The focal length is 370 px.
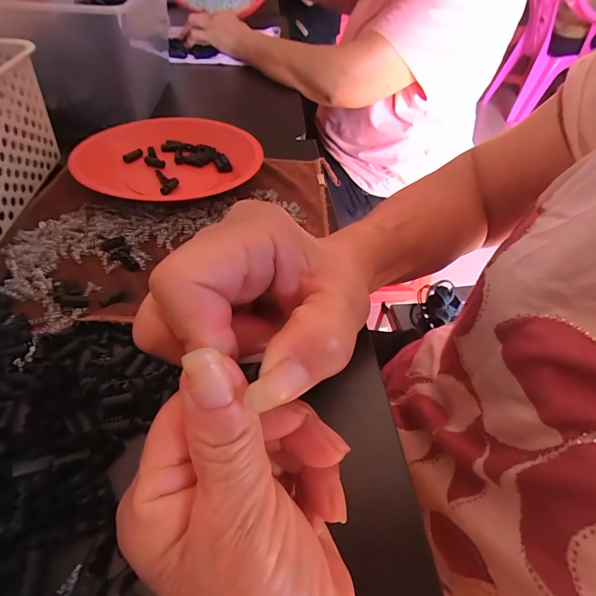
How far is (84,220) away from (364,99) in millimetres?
512

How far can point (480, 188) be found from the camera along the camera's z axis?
1.022 feet

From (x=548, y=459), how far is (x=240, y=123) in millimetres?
833

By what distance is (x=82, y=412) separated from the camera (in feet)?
0.733

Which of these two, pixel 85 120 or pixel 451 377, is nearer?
pixel 451 377

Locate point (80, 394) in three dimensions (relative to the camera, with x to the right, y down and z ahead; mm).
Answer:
(-136, 60, 228)

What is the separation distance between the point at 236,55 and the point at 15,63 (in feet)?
1.705

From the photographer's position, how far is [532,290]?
0.667ft

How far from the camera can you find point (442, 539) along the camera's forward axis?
259mm

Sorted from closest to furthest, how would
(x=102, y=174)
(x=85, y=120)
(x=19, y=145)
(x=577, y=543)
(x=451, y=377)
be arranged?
(x=577, y=543), (x=451, y=377), (x=19, y=145), (x=102, y=174), (x=85, y=120)

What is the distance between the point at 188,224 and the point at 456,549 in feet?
1.101

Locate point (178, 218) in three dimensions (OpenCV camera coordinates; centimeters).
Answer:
(-11.5, -7.7, 35.3)

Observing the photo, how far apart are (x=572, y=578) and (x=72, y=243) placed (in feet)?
1.313

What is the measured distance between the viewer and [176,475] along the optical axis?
121 millimetres

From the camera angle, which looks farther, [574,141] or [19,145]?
[19,145]

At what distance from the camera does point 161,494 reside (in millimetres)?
117

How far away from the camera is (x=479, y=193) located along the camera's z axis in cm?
31.1

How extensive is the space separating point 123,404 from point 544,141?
0.357 meters

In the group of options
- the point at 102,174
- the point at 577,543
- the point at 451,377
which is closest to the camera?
the point at 577,543

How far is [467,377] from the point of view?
254 millimetres

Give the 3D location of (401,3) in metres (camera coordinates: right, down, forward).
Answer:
(0.170, -0.485, 0.605)

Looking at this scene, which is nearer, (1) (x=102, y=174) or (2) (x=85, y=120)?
(1) (x=102, y=174)

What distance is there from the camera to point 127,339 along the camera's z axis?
0.266 m
